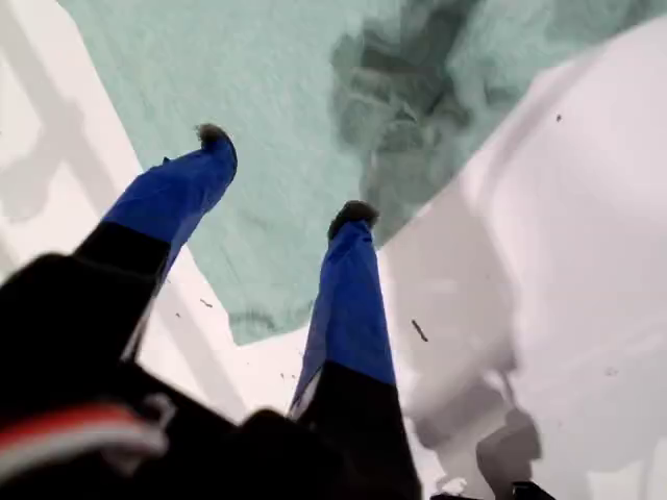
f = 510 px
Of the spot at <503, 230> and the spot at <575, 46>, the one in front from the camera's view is the spot at <575, 46>.
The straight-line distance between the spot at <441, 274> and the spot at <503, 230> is 4.4 cm.
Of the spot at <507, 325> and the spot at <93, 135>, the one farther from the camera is the spot at <93, 135>.
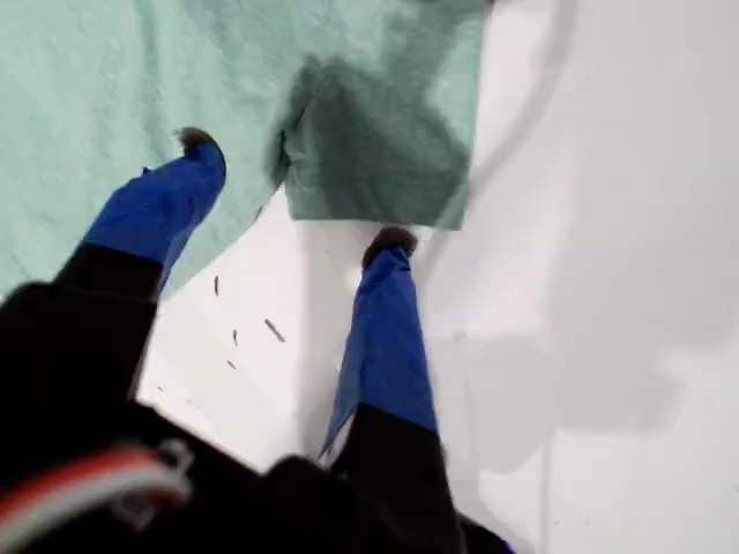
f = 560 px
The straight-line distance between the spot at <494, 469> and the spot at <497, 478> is 0.6 cm.
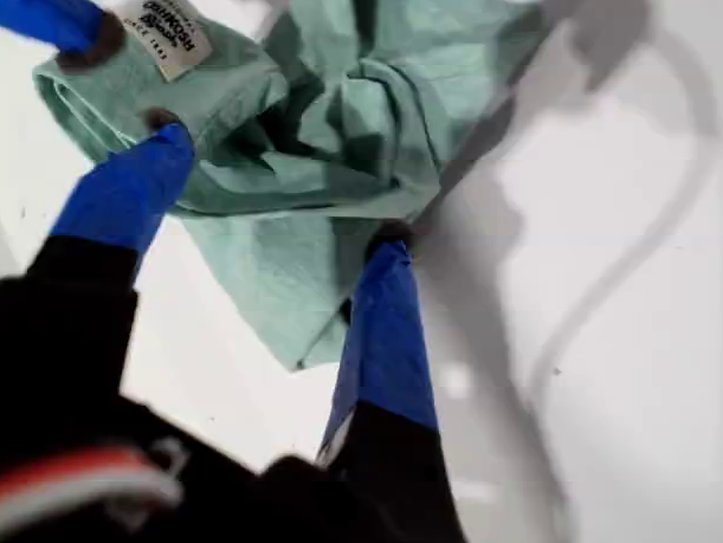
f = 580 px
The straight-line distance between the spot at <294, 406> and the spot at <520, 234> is 15.6 cm.
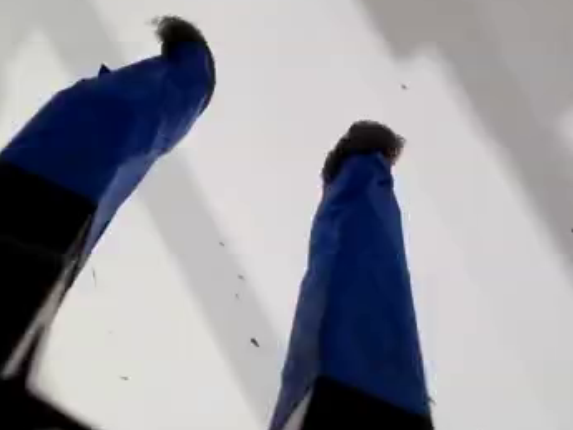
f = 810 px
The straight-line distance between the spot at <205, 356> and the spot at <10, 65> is 13.5 cm.
